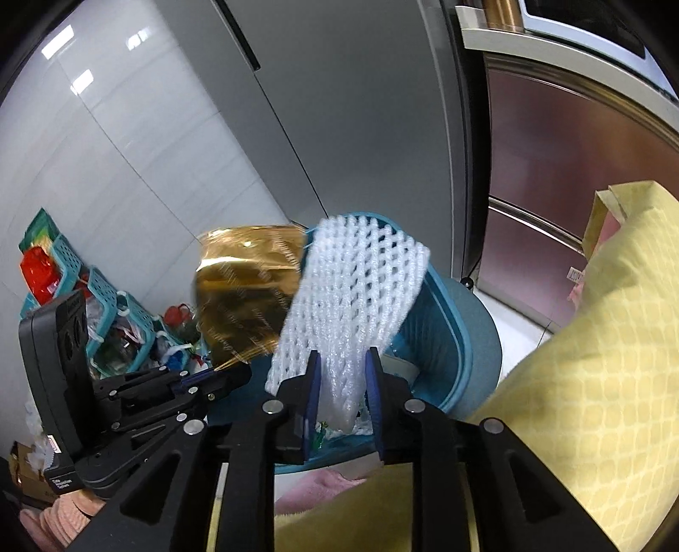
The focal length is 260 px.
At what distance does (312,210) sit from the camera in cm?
95.0

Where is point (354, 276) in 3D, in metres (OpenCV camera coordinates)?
(0.008, -0.009, 0.143)

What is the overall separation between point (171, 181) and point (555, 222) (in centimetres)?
121.5

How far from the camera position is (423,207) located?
54.2 cm

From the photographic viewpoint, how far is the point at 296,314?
0.142 m

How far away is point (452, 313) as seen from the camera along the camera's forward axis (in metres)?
0.148

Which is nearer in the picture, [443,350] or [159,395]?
[159,395]

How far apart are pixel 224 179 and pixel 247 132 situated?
265mm

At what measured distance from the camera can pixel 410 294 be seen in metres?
0.138

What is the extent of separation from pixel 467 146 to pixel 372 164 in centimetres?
21.8

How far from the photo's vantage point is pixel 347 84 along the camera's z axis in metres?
0.373

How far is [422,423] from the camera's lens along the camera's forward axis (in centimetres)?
6.8

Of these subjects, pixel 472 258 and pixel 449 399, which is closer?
pixel 449 399

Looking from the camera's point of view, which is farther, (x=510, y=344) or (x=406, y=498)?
(x=510, y=344)

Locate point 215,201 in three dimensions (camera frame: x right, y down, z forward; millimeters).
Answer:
(-536, -389, 969)

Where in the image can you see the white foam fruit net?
(352, 306)

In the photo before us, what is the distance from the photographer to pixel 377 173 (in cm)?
55.1

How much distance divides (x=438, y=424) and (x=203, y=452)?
0.069 meters
